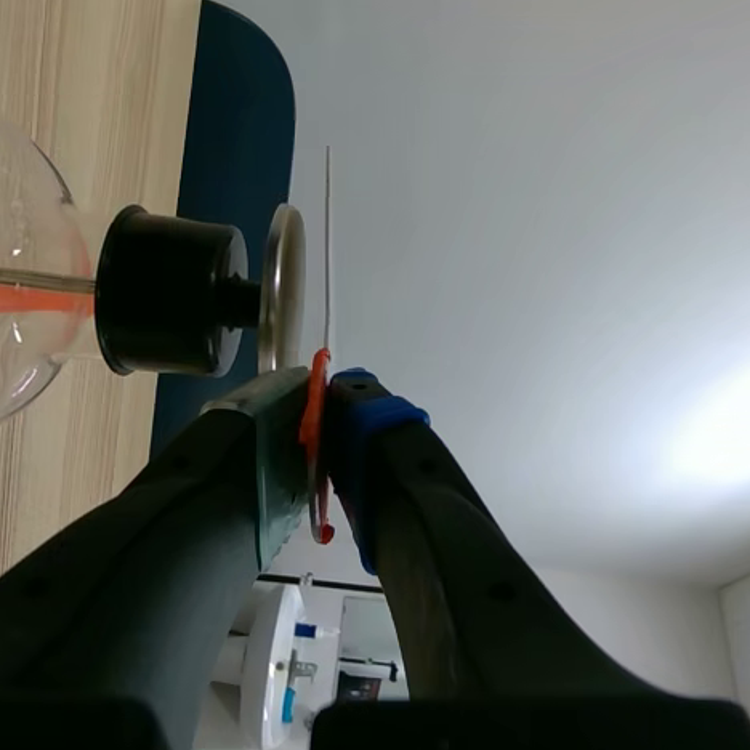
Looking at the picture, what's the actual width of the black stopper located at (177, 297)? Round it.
approximately 3 cm
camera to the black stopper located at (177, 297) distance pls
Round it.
approximately 13 cm
